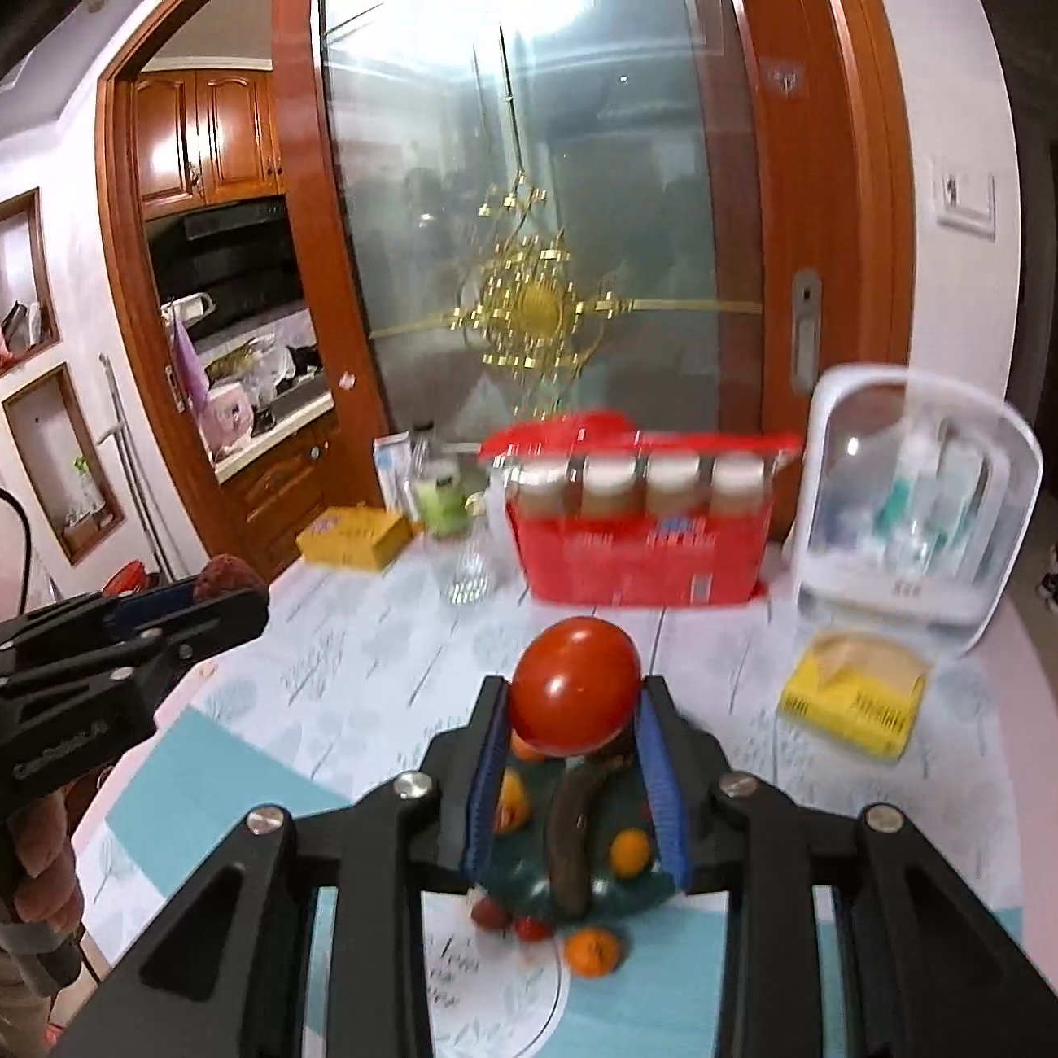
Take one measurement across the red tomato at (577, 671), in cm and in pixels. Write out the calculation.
Actual size ~ 3.4 cm
Opposite edges: (564, 757), (586, 616)
Apparent size = sqrt((586 - 564)**2 + (757 - 616)**2) = 143 px
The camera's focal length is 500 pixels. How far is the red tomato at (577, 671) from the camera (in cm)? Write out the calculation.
Distance = focal length * actual size / apparent size = 500 * 3.4 / 143 = 11.9 cm
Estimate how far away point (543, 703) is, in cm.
10.9
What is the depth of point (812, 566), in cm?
47.4
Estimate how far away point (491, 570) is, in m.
0.663
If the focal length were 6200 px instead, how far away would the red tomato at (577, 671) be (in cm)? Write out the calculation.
Distance = focal length * actual size / apparent size = 6200 * 3.4 / 143 = 147.4 cm
